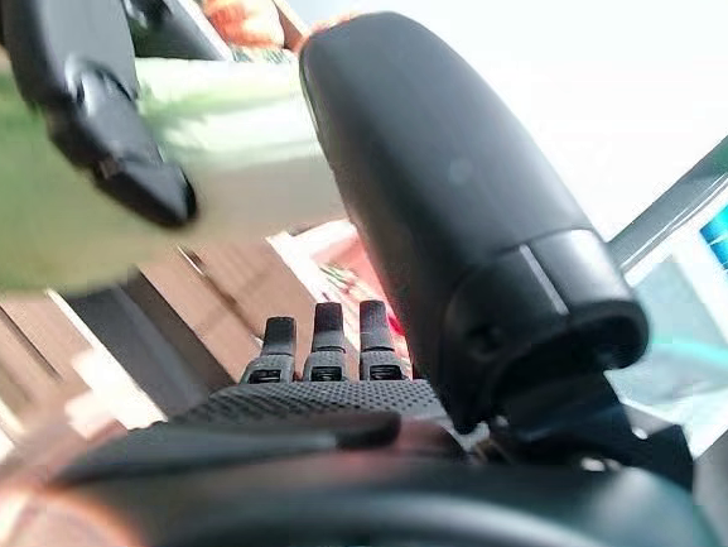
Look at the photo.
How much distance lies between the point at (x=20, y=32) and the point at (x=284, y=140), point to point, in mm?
Approximately 92 millimetres.
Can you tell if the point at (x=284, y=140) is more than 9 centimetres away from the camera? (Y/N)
Y
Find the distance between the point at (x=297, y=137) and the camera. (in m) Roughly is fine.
I'd estimate 0.17 metres.
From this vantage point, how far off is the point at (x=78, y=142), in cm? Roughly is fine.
Maybe 14 centimetres.
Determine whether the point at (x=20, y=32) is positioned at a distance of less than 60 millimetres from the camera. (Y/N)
N
